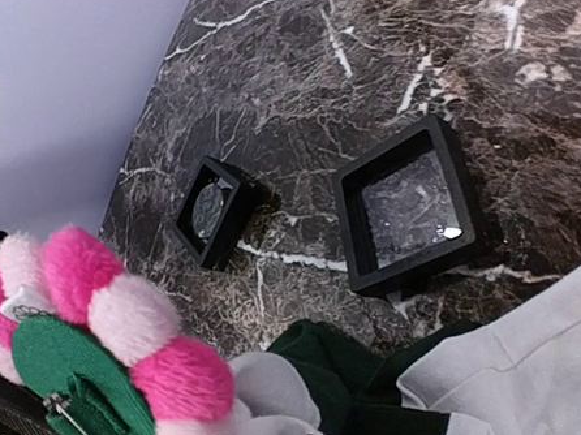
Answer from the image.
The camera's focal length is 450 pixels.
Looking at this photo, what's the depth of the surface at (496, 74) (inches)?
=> 8.0 inches
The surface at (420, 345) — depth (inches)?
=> 6.6 inches
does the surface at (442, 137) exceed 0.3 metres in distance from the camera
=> No
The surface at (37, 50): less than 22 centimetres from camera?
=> No
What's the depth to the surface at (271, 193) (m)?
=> 0.311 metres
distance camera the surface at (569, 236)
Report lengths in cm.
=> 16.0 centimetres
